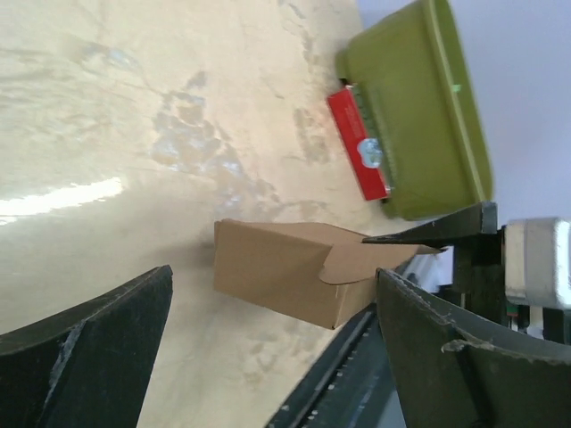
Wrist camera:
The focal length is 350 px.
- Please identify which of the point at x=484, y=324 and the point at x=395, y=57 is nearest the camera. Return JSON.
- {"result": "point at x=484, y=324"}
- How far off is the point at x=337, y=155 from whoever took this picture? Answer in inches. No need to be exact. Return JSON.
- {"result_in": 21}
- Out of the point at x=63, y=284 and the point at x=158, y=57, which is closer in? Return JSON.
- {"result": "point at x=63, y=284"}
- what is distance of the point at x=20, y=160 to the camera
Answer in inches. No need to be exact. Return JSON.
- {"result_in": 8}
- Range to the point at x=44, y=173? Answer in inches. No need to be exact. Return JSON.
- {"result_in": 8}
